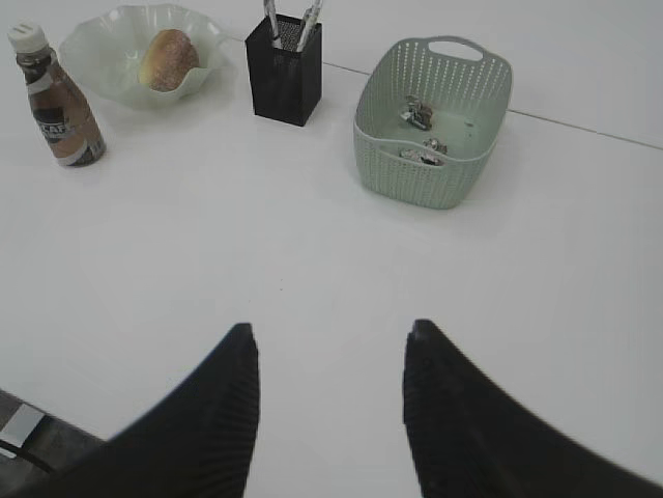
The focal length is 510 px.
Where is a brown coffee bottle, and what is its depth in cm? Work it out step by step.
Position in the image: (60, 109)
Endpoints: (17, 23), (87, 163)
Size in pixels = √((87 - 17)² + (163 - 23)²) = 157 px
Physical size ≈ 16.3 cm
Depth = focal length · physical size / size in pixels = 510 · 16.3 / 157 = 52.9 cm
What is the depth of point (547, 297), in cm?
50.6
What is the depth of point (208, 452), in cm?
7.5
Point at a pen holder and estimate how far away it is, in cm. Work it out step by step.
Position in the image: (286, 75)
Endpoints: (249, 70), (321, 70)
Size in pixels = 321 - 249 = 72 px
Physical size ≈ 9.3 cm
Depth = focal length · physical size / size in pixels = 510 · 9.3 / 72 = 65.9 cm
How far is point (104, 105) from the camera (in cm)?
68.6
